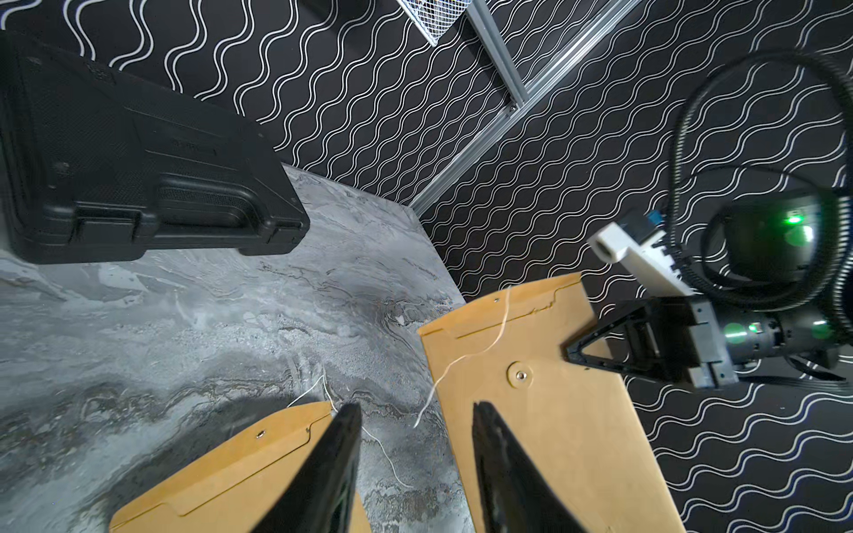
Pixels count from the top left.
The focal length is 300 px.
Input: In this picture, the black plastic tool case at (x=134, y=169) is left of the gripper or right?
Output: Looks like left.
Input: how much further does the gripper need to advance to be level with the black plastic tool case
Output: Something like 18.3 centimeters.
Input: Vertically, in the tool's frame, how far is it from the tool tip's line to the black plastic tool case?
Output: You need 3.5 centimeters up.
